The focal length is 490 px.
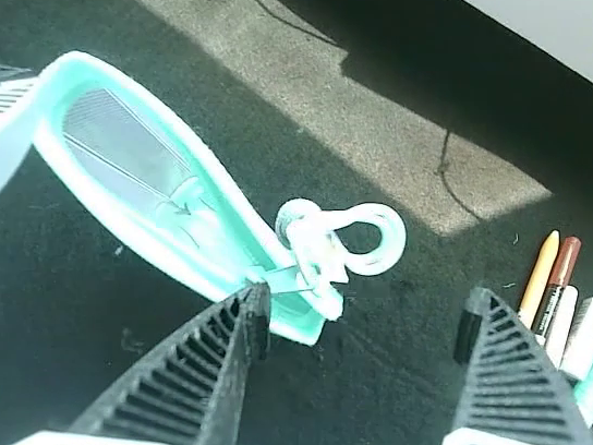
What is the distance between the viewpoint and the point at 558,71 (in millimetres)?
409

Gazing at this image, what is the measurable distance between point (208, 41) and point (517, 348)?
0.37 m

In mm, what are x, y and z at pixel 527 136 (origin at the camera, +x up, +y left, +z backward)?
(69, -186, -394)

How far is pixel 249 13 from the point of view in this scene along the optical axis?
417 millimetres

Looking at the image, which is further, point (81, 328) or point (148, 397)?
point (81, 328)

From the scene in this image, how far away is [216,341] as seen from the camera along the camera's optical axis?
11.3 centimetres

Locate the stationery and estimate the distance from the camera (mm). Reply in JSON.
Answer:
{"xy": [569, 303], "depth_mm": 341}

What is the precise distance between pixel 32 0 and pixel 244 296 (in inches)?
15.60

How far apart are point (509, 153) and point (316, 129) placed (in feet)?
0.51

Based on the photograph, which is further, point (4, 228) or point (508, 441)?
point (4, 228)

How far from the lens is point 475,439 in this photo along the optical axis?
0.08 meters

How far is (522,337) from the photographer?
0.11 m

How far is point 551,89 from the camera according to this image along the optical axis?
40.5cm

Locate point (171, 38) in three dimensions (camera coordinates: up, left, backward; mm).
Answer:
(150, 102, -407)

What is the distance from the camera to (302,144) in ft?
1.27

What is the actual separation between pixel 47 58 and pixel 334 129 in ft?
0.77

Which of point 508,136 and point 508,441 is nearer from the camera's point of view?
point 508,441

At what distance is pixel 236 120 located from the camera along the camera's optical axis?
1.284 feet

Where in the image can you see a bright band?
(406, 152)
